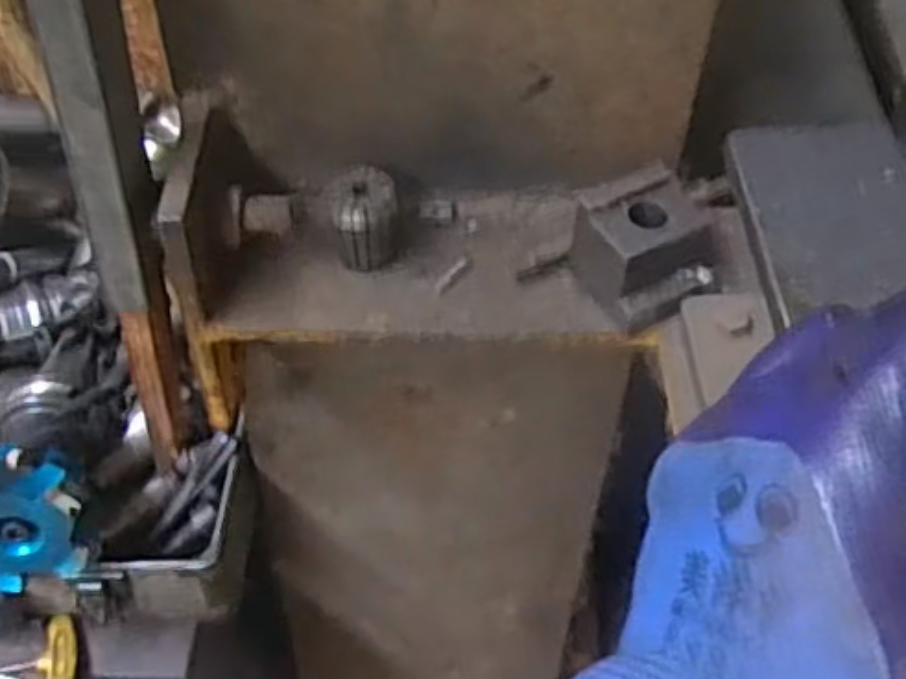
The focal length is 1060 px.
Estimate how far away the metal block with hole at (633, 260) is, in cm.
44.6
